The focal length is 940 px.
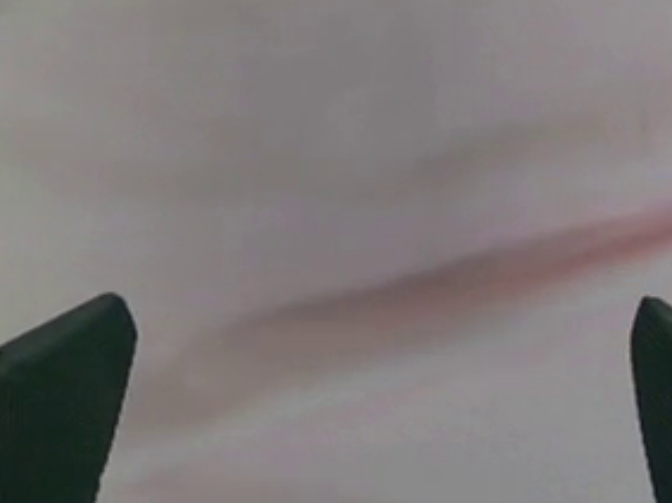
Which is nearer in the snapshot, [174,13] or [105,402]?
[105,402]

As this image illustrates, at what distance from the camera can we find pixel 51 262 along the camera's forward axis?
249 mm

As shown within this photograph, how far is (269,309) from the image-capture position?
264 millimetres

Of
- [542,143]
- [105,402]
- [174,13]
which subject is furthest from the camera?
[542,143]

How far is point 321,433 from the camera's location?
276 millimetres

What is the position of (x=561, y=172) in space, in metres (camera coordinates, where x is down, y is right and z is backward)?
(-0.024, 0.067, -0.272)

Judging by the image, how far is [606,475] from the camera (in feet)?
0.98

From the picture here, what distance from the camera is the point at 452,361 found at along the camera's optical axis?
28.0 cm

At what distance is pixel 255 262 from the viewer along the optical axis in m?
0.26

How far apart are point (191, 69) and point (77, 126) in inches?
1.27

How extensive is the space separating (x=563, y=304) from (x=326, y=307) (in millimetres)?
74

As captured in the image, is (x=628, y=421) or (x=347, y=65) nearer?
(x=347, y=65)

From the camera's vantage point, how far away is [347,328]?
27.0 centimetres

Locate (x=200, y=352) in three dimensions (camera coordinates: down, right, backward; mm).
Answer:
(28, -37, -263)

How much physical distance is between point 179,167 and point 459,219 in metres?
0.08

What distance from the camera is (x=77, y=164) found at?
0.24 metres

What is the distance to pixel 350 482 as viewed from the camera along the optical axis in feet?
0.93

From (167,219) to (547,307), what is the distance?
11.6cm

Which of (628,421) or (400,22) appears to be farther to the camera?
(628,421)

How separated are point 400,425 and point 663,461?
0.16m

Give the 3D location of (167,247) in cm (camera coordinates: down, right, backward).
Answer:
(-0.1, -4.5, -25.4)

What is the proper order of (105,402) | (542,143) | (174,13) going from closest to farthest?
1. (105,402)
2. (174,13)
3. (542,143)

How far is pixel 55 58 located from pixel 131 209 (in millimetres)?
43
